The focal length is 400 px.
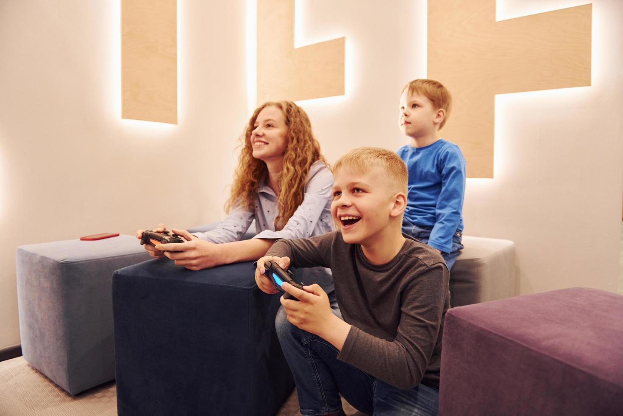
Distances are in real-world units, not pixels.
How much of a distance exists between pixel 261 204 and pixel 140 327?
2.09 ft

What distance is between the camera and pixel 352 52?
249cm

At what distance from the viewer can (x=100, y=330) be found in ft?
4.83

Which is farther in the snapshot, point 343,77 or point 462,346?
point 343,77

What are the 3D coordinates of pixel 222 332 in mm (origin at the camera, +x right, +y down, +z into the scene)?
(-236, 329, 1048)

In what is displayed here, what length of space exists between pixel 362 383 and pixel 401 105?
4.09 feet

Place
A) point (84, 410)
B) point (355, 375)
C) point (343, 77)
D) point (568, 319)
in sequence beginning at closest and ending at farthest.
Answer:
1. point (568, 319)
2. point (355, 375)
3. point (84, 410)
4. point (343, 77)

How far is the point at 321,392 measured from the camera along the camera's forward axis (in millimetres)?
1063

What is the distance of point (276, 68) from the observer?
2.84 meters

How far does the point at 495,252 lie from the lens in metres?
1.71

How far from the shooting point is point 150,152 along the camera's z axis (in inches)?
91.4

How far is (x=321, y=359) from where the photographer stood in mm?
1070

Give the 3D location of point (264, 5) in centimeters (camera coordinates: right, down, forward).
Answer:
(-34, -147, 288)

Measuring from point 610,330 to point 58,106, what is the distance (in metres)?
2.22

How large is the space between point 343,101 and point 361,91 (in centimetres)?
14

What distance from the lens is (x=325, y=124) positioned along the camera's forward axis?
2643mm

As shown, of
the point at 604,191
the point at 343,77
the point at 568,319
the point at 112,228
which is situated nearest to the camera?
the point at 568,319

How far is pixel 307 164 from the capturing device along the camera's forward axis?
148 cm

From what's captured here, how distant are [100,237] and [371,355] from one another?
4.65ft

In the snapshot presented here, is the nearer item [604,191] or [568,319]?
[568,319]

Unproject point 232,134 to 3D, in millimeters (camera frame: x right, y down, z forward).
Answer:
(-580, -539, 2926)

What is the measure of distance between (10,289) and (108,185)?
2.11ft

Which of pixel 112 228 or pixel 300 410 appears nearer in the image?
pixel 300 410
